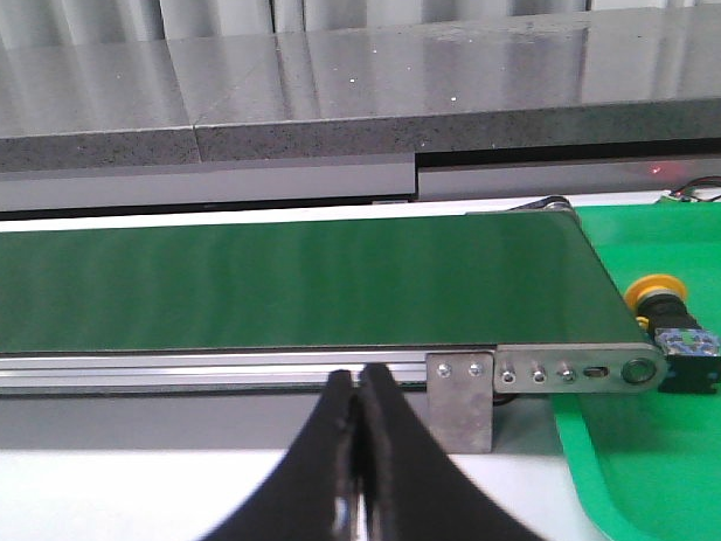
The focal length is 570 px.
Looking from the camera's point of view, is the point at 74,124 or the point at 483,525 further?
the point at 74,124

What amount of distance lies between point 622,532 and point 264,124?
0.458 m

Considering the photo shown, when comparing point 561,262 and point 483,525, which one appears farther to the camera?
point 561,262

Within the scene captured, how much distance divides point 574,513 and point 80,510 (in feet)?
0.831

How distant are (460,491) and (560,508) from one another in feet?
0.824

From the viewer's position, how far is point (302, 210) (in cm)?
61.8

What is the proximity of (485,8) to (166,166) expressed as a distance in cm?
76.1

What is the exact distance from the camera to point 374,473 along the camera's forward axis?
0.082m

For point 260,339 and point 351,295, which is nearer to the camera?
point 260,339

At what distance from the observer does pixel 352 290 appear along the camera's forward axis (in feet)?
1.128

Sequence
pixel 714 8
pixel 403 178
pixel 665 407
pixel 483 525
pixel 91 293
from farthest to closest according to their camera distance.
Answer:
pixel 714 8, pixel 403 178, pixel 91 293, pixel 665 407, pixel 483 525

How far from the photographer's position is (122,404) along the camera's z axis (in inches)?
14.79

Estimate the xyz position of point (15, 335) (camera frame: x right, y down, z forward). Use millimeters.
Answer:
(-195, 37, 327)

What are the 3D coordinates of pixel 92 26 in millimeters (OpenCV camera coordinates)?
(-533, -486, 1136)

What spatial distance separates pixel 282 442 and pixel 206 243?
0.151 m

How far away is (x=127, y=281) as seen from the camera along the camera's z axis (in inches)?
14.58

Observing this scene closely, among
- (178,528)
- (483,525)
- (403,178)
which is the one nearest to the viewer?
(483,525)

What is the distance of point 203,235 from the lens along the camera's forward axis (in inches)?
16.48

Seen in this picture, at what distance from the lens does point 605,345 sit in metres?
0.284

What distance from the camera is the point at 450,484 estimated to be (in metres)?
0.074

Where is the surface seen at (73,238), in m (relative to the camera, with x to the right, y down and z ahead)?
(-0.214, -0.024, 0.429)

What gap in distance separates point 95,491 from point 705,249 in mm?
479

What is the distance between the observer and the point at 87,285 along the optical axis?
1.212 feet
